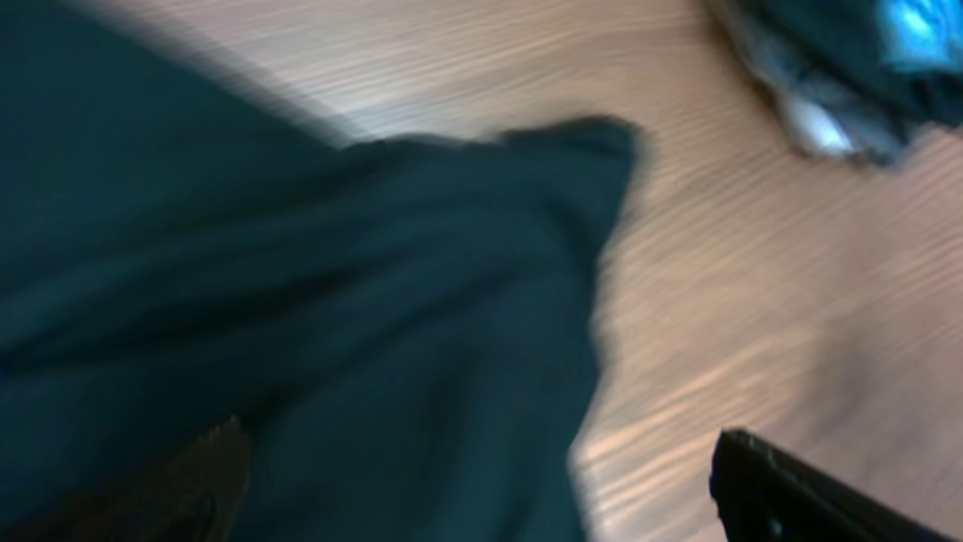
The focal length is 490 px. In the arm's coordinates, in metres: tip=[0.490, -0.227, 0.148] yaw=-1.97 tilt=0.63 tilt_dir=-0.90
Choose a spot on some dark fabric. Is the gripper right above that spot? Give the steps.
Dark fabric: pixel (276, 279)
Where the gripper would land: (377, 364)
Error right in the picture ≈ -0.048 m
Error up in the picture ≈ 0.040 m
Picture right, in the arm's axes = (cos(yaw), sin(yaw)) = (cos(-1.97), sin(-1.97)) = (-0.389, -0.921)
Picture up, in the arm's axes = (-sin(yaw), cos(yaw)) = (0.921, -0.389)
Move = error right × picture right + error up × picture up = -0.048 × (-0.389, -0.921) + 0.040 × (0.921, -0.389) = (0.056, 0.029) m
New position = tip + move = (0.490, -0.227) + (0.056, 0.029) = (0.546, -0.198) m
Length of the move = √(0.056² + 0.029²) = 0.063 m
Lined up (within 0.02 m)? 0.063 ≥ 0.02, so no
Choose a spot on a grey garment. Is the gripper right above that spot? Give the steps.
Grey garment: pixel (840, 127)
Where the gripper would land: (377, 364)
Error right in the picture ≈ 0.288 m
Error up in the picture ≈ 0.149 m
Picture right, in the arm's axes = (cos(yaw), sin(yaw)) = (cos(-1.97), sin(-1.97)) = (-0.389, -0.921)
Picture up, in the arm's axes = (-sin(yaw), cos(yaw)) = (0.921, -0.389)
Move = error right × picture right + error up × picture up = 0.288 × (-0.389, -0.921) + 0.149 × (0.921, -0.389) = (0.025, -0.323) m
New position = tip + move = (0.490, -0.227) + (0.025, -0.323) = (0.515, -0.550) m
Length of the move = √(0.025² + (-0.323)²) = 0.324 m
Lined up (within 0.02 m)? 0.324 ≥ 0.02, so no
